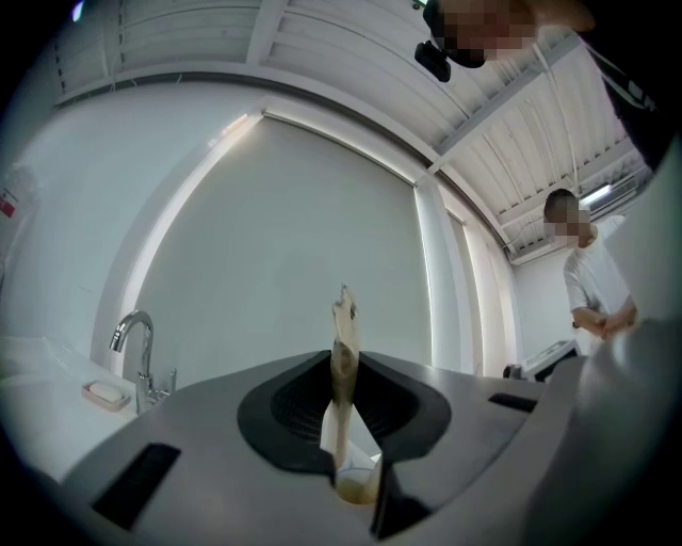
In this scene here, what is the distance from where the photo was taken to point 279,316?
1.946 feet

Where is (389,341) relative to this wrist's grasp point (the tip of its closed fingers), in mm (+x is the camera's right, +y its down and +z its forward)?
(243, 311, 678)

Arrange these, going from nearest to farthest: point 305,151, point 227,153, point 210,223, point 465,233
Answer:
point 210,223, point 227,153, point 305,151, point 465,233

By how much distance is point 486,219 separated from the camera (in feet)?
6.281

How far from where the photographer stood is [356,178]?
1.067 meters

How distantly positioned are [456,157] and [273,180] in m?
1.904

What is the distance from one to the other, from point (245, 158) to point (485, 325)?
263.4 cm

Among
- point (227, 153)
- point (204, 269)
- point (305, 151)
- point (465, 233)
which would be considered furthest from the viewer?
point (465, 233)

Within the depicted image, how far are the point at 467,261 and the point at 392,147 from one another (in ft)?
4.868

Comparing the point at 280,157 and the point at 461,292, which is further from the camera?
the point at 461,292

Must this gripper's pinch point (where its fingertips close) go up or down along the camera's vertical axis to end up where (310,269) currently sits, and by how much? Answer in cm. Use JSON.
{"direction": "up", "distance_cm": 6.8}

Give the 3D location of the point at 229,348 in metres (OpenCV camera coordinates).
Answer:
(-0.399, 0.270, 0.475)

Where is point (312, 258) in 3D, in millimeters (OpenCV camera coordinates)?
(-133, -64, 731)

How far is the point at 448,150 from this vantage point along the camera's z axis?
3.828 ft

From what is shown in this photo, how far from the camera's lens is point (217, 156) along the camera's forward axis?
25.14 inches

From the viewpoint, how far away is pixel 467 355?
2.771 feet

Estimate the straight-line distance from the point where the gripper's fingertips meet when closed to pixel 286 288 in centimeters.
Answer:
57.7

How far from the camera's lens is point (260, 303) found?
574mm

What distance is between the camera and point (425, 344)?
2.985ft

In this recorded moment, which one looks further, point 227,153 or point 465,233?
point 465,233

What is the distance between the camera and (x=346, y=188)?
0.987m

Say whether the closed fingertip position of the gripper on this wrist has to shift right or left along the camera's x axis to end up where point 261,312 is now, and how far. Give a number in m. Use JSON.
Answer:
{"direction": "left", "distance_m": 0.312}

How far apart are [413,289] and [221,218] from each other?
113.0 centimetres

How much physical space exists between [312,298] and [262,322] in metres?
0.225

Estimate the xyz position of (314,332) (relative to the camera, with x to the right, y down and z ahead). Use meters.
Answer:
(-0.110, 0.247, 0.636)

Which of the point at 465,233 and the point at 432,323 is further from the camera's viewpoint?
the point at 465,233

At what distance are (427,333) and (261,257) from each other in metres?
1.060
